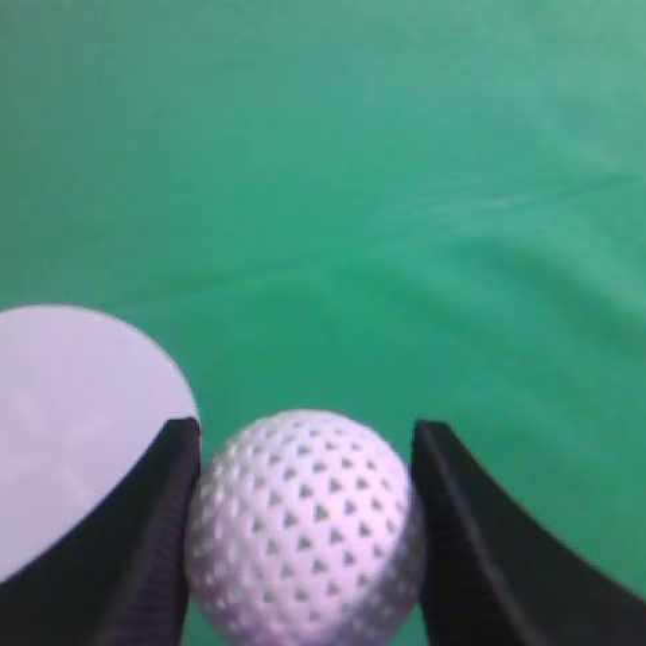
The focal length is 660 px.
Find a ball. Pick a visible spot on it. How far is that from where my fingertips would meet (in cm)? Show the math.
Where the fingertips would meet: at (311, 475), depth ≈ 12.0 cm
Ball: at (310, 526), depth ≈ 9.4 cm
Forward = object depth − fingertip depth = 9.4 − 12.0 = -2.6 cm
Right of the fingertips ≈ -0.1 cm
Down from the fingertips ≈ 0.0 cm
Total distance = √(forward² + right² + down²) = √((-2.6)² + (-0.1)² + 0.0²) = 2.6 cm
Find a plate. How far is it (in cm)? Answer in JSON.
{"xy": [30, 429], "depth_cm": 27.0}
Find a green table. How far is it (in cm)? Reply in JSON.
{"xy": [473, 201], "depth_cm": 27.8}
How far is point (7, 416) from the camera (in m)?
0.27
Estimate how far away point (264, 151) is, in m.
0.28
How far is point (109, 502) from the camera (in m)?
0.09
